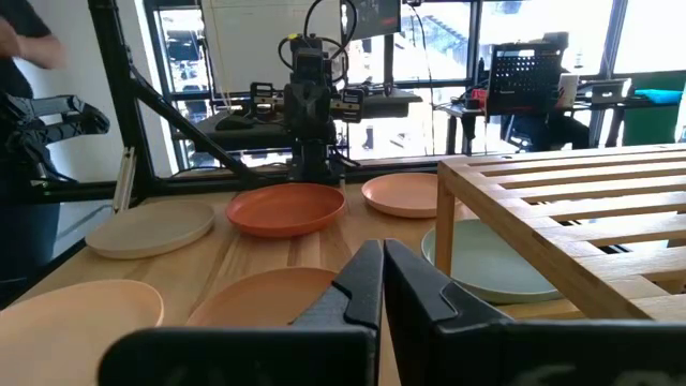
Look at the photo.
Prompt: How far does the TCP still need to travel forward to reach the level of the beige-grey plate seen at (494, 272)?
Response: It's 26.9 cm.

Prompt: Could you work out how far sideways the hand has to go to line up with the beige-grey plate seen at (494, 272)?
Response: Close to 16.8 cm to the right.

